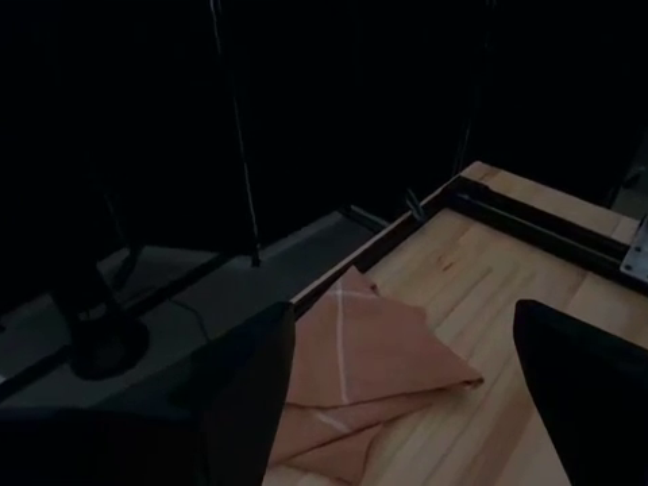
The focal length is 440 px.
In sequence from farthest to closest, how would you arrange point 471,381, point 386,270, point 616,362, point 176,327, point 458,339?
1. point 176,327
2. point 386,270
3. point 458,339
4. point 471,381
5. point 616,362

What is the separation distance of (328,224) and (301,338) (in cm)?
159.7

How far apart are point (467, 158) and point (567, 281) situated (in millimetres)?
983

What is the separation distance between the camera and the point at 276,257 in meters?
1.924

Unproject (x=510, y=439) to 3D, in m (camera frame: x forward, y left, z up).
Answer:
(0.423, -0.189, -0.199)

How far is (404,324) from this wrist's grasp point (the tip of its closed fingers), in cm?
41.8

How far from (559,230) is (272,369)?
27.84 inches

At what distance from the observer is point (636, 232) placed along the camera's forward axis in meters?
0.672

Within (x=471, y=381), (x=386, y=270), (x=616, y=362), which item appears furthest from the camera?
(x=386, y=270)

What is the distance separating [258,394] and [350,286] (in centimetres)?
47.8

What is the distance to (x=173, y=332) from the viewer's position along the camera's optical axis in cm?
163.0

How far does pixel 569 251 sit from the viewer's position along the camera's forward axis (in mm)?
628

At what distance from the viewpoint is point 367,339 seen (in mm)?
505

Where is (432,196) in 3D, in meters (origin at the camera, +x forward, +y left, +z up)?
(0.739, -0.187, 0.080)

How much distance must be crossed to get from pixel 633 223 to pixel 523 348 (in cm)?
77.6

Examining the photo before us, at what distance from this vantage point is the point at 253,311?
1.695 m

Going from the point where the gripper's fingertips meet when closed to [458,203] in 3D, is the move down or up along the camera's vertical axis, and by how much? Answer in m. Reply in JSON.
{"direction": "up", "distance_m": 0.089}

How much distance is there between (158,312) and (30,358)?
1.363 ft

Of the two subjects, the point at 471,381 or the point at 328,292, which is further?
the point at 328,292

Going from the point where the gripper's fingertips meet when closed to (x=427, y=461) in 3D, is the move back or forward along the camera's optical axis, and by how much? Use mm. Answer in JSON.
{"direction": "forward", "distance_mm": 304}

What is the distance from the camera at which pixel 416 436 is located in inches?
17.00

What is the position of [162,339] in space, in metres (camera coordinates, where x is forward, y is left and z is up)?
(1.605, 0.569, -0.343)

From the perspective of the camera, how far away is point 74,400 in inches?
56.20

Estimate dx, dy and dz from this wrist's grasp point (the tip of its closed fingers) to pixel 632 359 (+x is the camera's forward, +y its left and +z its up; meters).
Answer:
(-0.039, -0.031, 0.000)

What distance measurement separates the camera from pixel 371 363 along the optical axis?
477mm

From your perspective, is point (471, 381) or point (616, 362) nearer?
point (616, 362)
